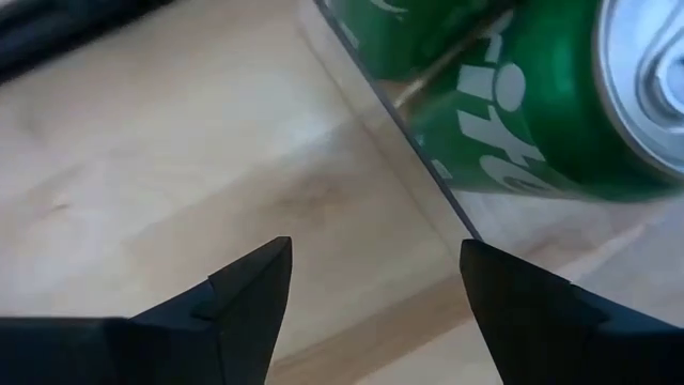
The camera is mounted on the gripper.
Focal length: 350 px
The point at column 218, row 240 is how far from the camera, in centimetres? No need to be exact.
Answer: ~19cm
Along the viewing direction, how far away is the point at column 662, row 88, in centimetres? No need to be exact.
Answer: ~7cm
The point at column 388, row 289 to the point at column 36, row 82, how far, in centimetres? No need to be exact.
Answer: ~21cm
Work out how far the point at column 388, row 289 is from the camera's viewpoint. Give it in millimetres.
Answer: ~194mm
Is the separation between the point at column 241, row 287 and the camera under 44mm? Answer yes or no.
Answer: no
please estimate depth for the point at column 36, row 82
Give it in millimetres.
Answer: ~172mm
